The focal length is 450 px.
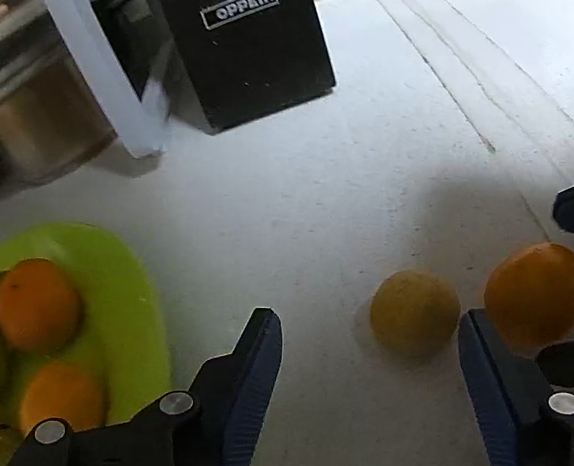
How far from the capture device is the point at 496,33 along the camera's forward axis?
258mm

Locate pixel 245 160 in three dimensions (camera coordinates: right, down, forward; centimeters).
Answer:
(-2.3, -3.9, 24.3)

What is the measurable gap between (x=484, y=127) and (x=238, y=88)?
0.139m

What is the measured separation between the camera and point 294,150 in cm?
23.5

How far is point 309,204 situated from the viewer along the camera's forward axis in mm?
205

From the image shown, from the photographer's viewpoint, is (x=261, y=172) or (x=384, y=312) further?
(x=261, y=172)

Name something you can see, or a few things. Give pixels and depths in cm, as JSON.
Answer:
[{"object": "lemon", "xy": [415, 312], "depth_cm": 13.0}, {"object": "green plate", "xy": [127, 271], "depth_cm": 18.6}, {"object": "knife block", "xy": [244, 17], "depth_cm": 22.4}, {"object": "orange", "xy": [537, 293], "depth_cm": 11.5}]

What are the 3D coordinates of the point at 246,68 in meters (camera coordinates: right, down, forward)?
(-0.025, -0.092, 0.243)

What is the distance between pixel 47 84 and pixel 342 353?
25.1 centimetres

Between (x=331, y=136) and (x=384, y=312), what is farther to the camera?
(x=331, y=136)

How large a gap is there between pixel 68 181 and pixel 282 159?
17.3 cm

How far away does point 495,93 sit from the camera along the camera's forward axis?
0.710 feet

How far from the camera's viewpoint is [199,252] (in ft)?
0.681

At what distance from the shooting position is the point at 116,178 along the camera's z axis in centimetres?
27.7

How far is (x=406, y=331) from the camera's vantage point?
5.14 inches

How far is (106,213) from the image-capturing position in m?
0.255

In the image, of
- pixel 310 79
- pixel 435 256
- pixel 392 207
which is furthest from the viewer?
pixel 310 79

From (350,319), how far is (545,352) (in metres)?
0.073
